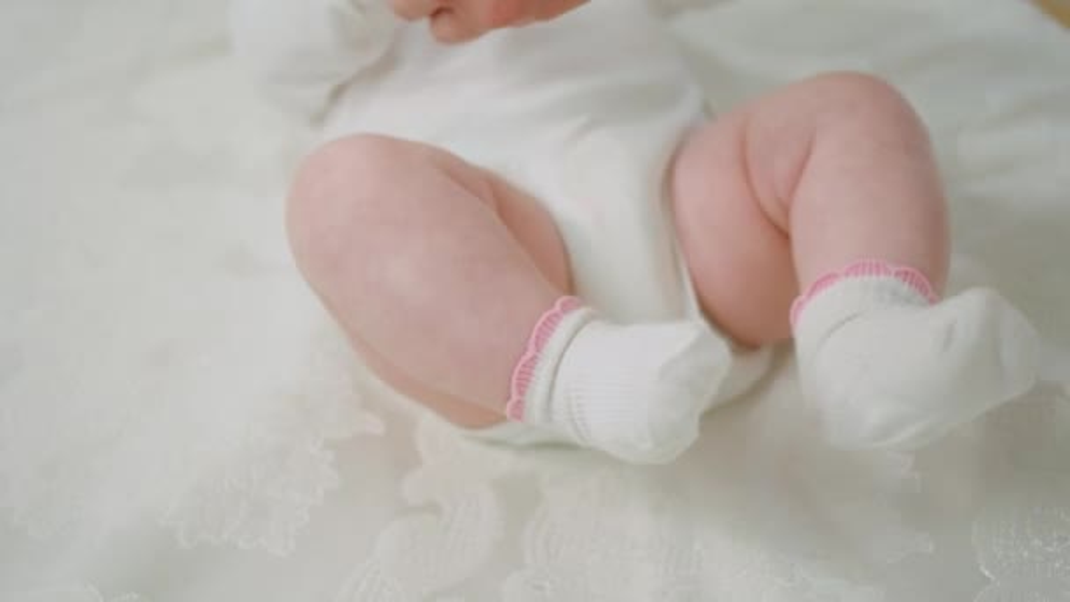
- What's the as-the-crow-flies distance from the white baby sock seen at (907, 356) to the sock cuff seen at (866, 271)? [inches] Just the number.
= 1.7
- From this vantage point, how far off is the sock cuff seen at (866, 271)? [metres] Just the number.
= 0.573
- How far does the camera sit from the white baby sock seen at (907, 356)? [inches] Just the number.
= 21.2
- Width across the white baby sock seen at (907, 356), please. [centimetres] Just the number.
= 5.5
